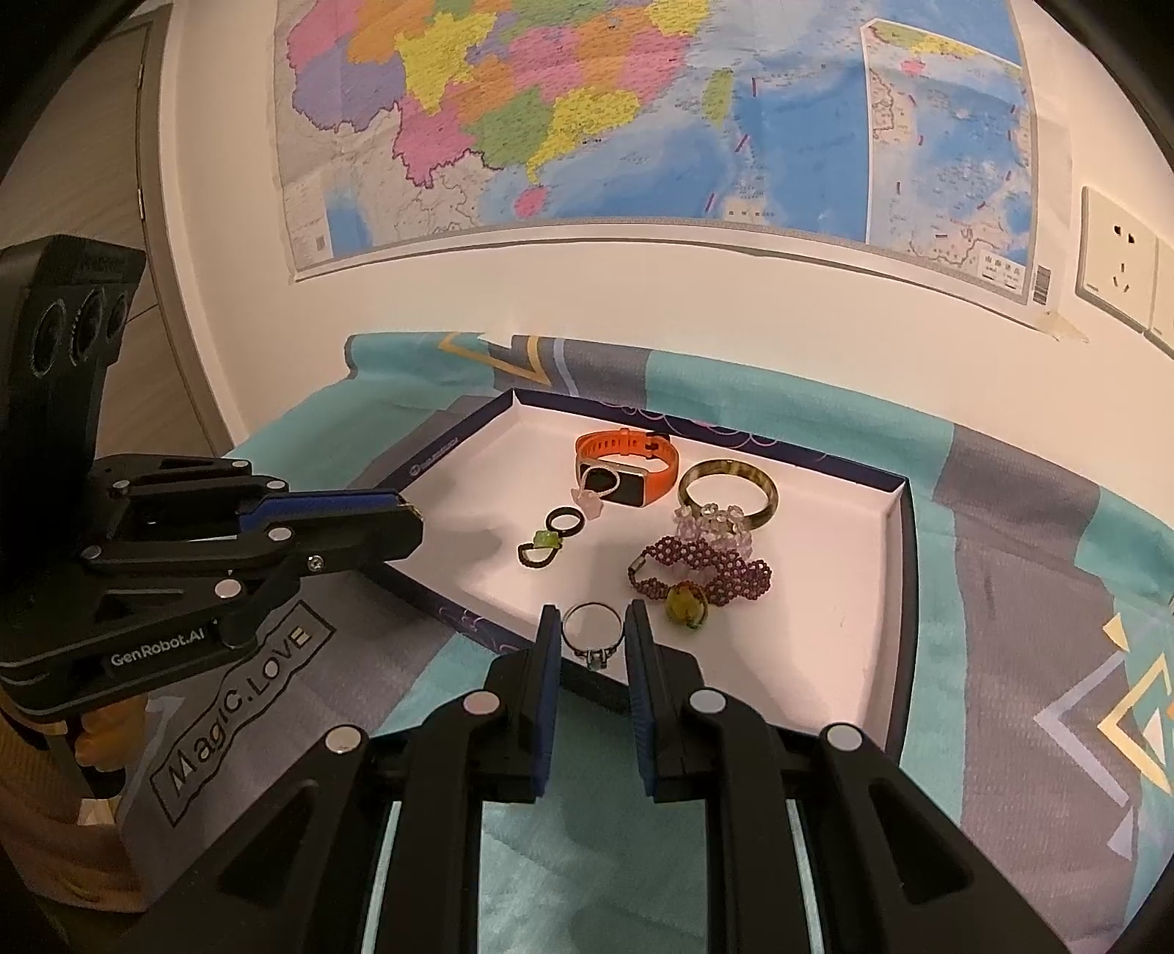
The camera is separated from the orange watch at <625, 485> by 26.4 centimeters.
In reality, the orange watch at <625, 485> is 6.2 centimeters wide.
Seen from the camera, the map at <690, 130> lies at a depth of 23.7 centimeters.
